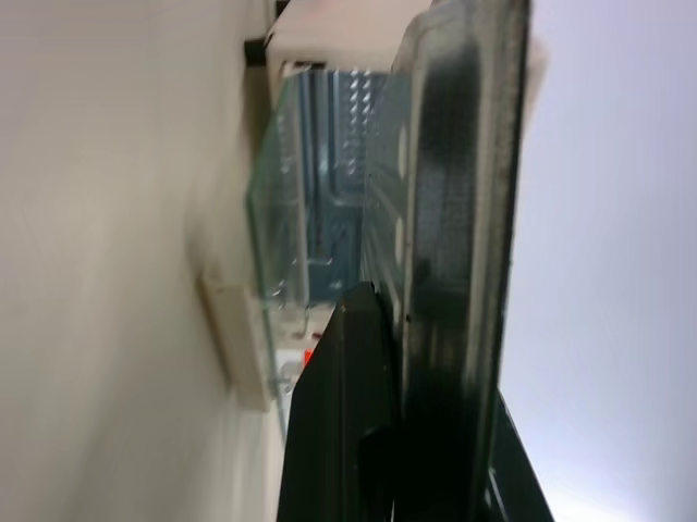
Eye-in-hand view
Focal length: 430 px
**Question:** what depth is pixel column 307, row 374 at
**Answer:** 6.7 centimetres

**Question:** Distance of pixel column 373, row 345 relative to pixel column 346, row 318?
**Answer:** 0.8 centimetres

**Question:** How far into the scene is pixel column 373, row 345, counting from the camera?
**Answer:** 6.7 centimetres

